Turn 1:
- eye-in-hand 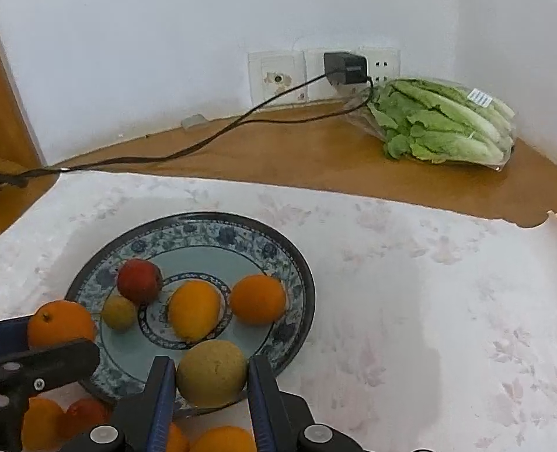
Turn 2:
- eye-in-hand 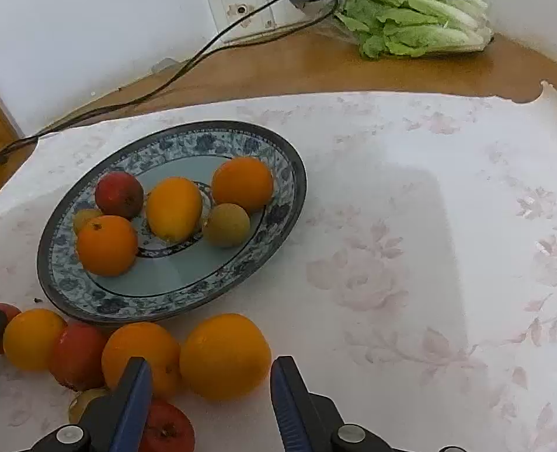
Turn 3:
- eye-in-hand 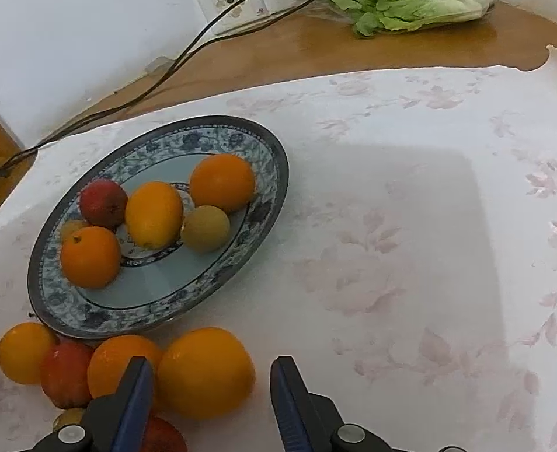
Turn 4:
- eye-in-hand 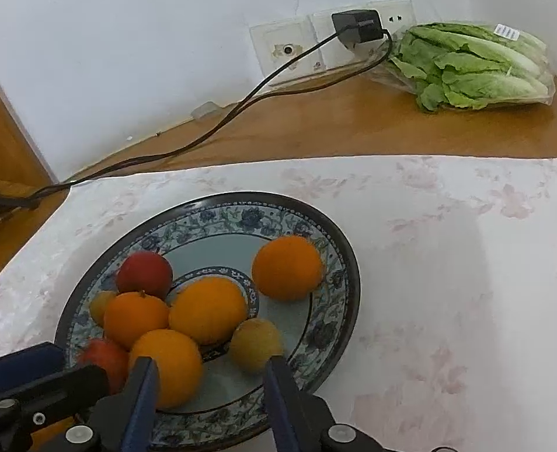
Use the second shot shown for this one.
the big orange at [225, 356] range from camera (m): 0.124
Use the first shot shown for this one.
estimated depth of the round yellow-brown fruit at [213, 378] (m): 0.103
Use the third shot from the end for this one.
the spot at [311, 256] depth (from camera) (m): 0.184
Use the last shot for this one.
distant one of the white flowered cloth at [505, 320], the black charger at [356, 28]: black charger
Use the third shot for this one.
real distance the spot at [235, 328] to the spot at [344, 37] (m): 0.346
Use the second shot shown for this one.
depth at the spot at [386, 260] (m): 0.176
